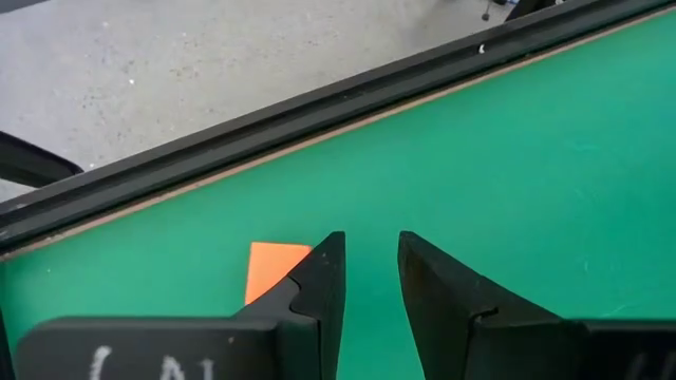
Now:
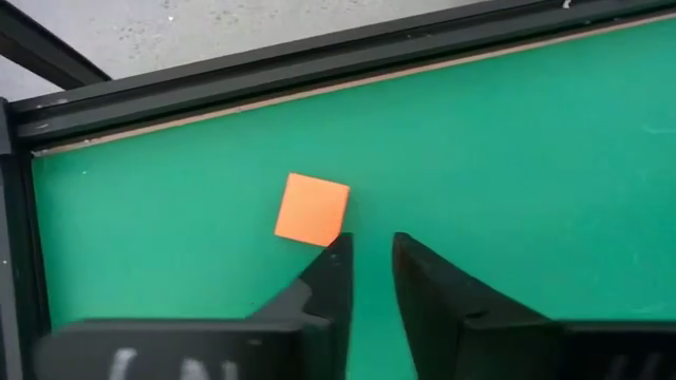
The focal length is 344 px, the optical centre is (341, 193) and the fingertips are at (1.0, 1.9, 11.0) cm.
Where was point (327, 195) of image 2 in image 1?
[289, 258]
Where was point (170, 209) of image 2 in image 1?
[139, 292]
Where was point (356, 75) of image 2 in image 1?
[303, 138]
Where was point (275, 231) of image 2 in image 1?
[245, 297]
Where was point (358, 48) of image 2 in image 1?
[302, 114]
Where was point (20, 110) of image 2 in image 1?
out of view
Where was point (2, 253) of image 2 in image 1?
out of view
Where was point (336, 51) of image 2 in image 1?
[281, 119]
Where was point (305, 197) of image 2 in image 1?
[268, 263]
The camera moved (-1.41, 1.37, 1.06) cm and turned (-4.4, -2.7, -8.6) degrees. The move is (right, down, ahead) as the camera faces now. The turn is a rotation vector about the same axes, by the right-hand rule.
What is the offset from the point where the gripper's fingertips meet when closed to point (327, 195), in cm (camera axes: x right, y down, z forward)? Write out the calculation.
In image 1: (289, 258)
Lens distortion: small
Without the rotation = (289, 258) rotated by (4.4, 2.7, 8.6) degrees = (299, 224)
Shift in y = 224 - 195 = 29 px
Pixels from centre = 224 - 193 = 31 px
Depth = (focal length * move down - pixels from centre * move ahead) / shift = (344 * 1.37 - 31 * 1.06) / 29 = (471.28 - 32.86) / 29 = 438.42 / 29 = 15.1 cm
Right of the camera = (x - centre x) * depth / focal length = (327 - 341) * 15.1 / 344 = -0.6 cm
Down from the camera = (y - centre y) * depth / focal length = (195 - 193) * 15.1 / 344 = 0.1 cm
From the fingertips = (right, down, depth) - fingertips = (-0.6, 0.1, 15.1) - (1.0, 1.9, 11.0) = (-1.6, -1.8, 4.1) cm
If I closed now, would that point be between the fingertips? no
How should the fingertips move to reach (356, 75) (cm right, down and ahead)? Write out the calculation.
In image 1: (303, 138)
Lens distortion: small
Without the rotation = (303, 138) rotated by (4.4, 2.7, 8.6) degrees = (330, 107)
Shift in y = 107 - 75 = 32 px
Pixels from centre = 107 - 193 = -86 px
Depth = (focal length * move down - pixels from centre * move ahead) / shift = (344 * 1.37 - (-86) * 1.06) / 32 = (471.28 - (-91.16)) / 32 = 562.44 / 32 = 17.6 cm
Right of the camera = (x - centre x) * depth / focal length = (356 - 341) * 17.6 / 344 = 0.8 cm
Down from the camera = (y - centre y) * depth / focal length = (75 - 193) * 17.6 / 344 = -6.0 cm
From the fingertips = (right, down, depth) - fingertips = (0.8, -6.0, 17.6) - (1.0, 1.9, 11.0) = (-0.2, -7.9, 6.6) cm
If I closed now, would that point be between the fingertips? no
